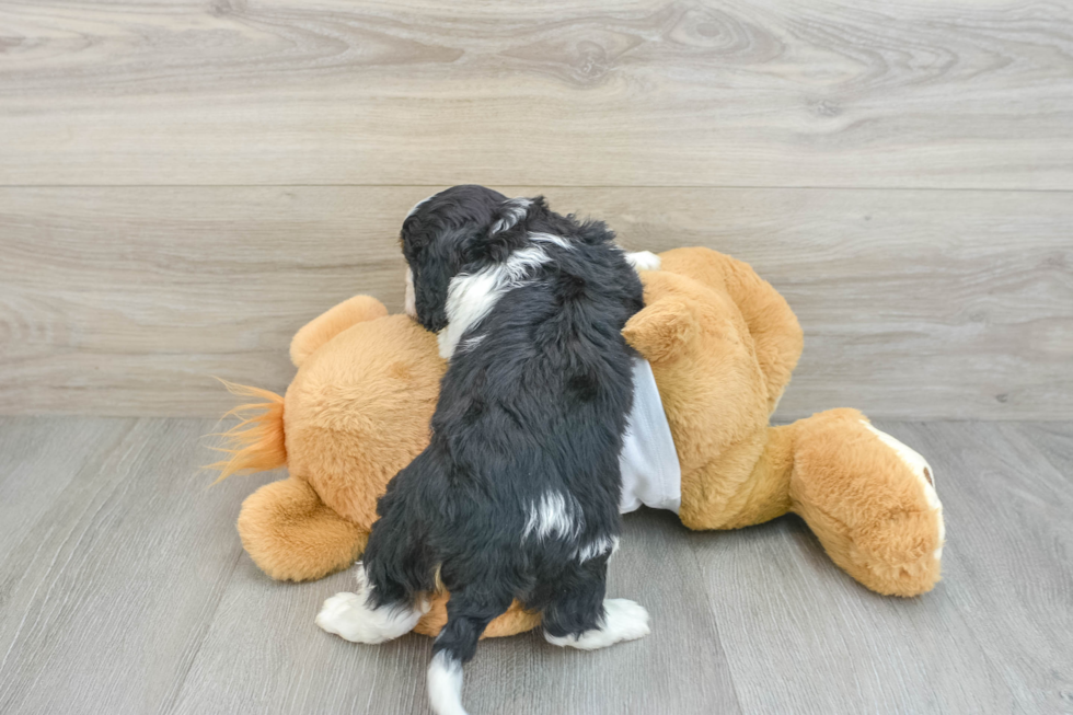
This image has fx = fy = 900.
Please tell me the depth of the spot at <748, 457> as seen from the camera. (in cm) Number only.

58.7

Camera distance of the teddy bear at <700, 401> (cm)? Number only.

56.2

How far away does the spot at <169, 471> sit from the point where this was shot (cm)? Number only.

69.6

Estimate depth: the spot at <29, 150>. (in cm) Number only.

66.8

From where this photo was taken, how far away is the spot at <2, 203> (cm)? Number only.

68.6

